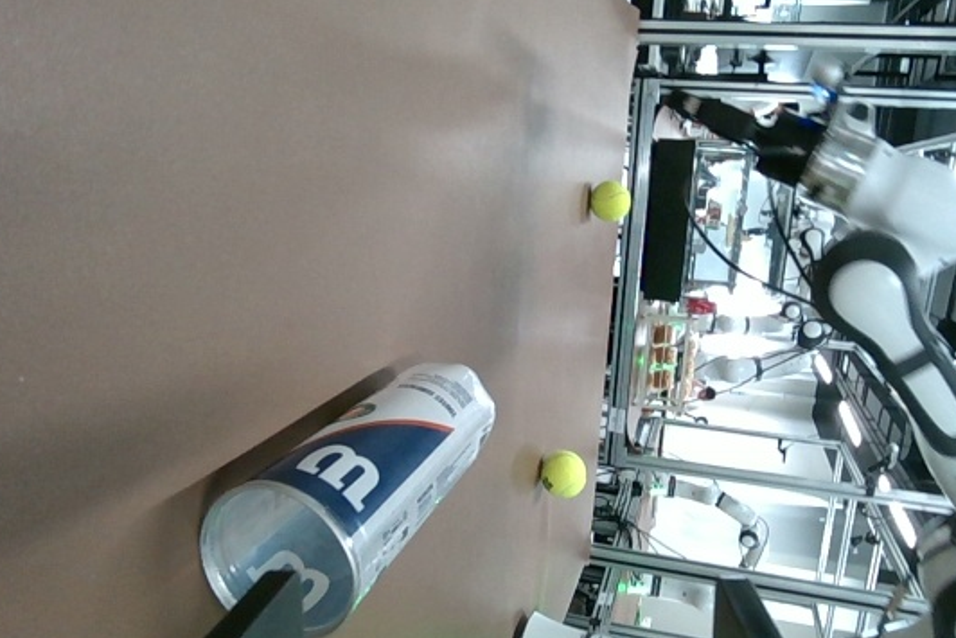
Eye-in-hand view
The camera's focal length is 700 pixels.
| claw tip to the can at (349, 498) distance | 174 mm |
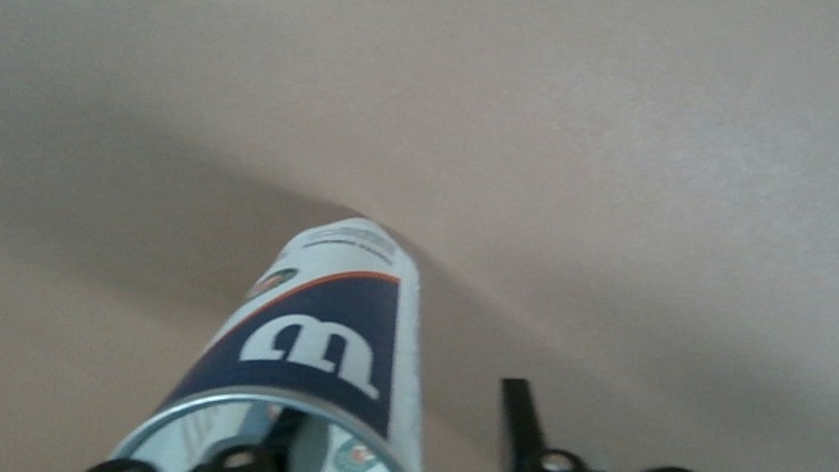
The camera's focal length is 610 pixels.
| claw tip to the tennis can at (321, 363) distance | 31 mm |
